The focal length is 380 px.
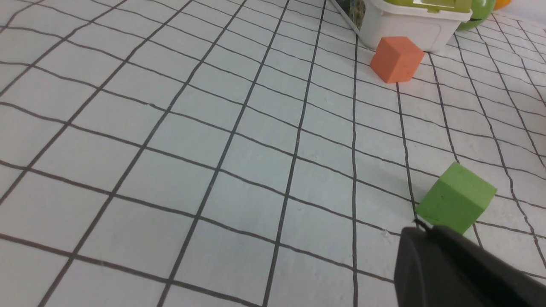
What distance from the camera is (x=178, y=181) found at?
25.7 cm

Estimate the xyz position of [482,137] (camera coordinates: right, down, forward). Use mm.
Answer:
(203, -21, 381)

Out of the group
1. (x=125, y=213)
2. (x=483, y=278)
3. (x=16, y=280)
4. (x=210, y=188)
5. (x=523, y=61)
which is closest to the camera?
(x=483, y=278)

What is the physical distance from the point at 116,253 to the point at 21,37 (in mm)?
234

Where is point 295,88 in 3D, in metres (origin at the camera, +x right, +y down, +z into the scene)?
(0.020, -0.067, 0.369)

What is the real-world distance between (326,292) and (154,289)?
9.6cm

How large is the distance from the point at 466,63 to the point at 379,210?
1.043ft

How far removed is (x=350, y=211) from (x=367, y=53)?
9.75 inches

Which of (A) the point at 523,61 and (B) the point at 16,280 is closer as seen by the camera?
(B) the point at 16,280

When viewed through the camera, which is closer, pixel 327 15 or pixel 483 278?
pixel 483 278

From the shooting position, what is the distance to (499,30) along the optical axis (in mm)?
615

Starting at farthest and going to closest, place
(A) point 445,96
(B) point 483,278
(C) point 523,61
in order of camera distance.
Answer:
(C) point 523,61 > (A) point 445,96 > (B) point 483,278

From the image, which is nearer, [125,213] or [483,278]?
[483,278]

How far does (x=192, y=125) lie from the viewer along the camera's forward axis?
0.982 ft

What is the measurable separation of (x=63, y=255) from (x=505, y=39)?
2.117 ft

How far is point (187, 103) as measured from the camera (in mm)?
316

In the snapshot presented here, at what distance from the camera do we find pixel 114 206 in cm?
23.3

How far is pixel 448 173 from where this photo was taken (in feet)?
0.887

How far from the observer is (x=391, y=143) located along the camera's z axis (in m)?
0.341

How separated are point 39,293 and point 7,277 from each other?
0.060ft

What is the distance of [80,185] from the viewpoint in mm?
238

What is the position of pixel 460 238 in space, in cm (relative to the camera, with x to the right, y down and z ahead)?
(4.9, 2.1, 10.3)

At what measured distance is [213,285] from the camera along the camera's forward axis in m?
0.212
